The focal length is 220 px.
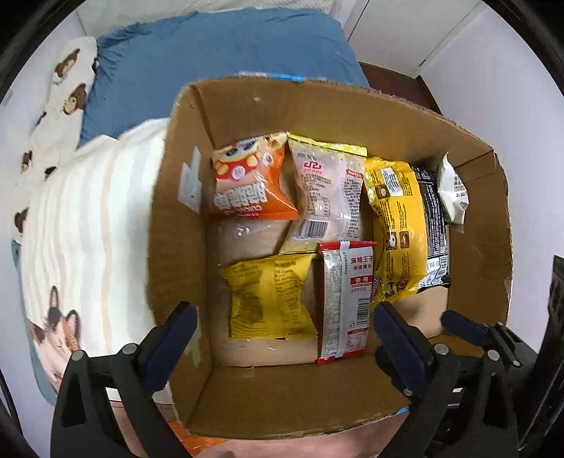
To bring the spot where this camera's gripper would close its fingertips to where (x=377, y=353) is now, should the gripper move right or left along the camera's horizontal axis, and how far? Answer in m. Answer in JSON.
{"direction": "right", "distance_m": 0.057}

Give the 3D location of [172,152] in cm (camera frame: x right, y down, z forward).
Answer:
(-7.0, -6.0, 11.6)

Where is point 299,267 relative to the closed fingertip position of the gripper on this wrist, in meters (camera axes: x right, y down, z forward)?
(0.015, -0.017, 0.051)

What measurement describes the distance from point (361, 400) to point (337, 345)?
2.89 inches

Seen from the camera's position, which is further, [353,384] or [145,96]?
[145,96]

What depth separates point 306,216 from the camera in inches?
7.03

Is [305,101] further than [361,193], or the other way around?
[361,193]

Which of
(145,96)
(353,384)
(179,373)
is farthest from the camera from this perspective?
(145,96)

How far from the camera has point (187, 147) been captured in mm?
136

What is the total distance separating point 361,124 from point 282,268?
0.482 ft

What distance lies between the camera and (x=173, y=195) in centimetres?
12.8

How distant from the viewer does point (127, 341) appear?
0.178 m

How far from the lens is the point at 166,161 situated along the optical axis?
111 millimetres

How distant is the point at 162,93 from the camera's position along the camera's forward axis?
21.25 inches

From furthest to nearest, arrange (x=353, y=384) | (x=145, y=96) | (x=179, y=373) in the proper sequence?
(x=145, y=96), (x=353, y=384), (x=179, y=373)

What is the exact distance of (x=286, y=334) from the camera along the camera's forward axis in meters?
0.190

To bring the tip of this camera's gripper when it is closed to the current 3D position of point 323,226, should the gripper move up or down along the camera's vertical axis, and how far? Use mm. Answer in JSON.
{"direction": "up", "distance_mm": 52}

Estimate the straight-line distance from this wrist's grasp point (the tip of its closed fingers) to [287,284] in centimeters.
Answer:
4.9

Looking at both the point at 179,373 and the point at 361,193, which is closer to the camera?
the point at 179,373

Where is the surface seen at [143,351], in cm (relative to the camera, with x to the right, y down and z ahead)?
(-5.4, 4.1, 6.4)

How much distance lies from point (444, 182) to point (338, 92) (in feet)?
0.510

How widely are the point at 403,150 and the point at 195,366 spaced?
0.289 meters

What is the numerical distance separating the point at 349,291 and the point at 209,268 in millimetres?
138

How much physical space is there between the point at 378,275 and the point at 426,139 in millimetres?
153

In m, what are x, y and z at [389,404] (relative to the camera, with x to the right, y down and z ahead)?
(0.086, 0.127, 0.122)

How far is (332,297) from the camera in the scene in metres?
0.199

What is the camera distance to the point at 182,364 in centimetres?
12.2
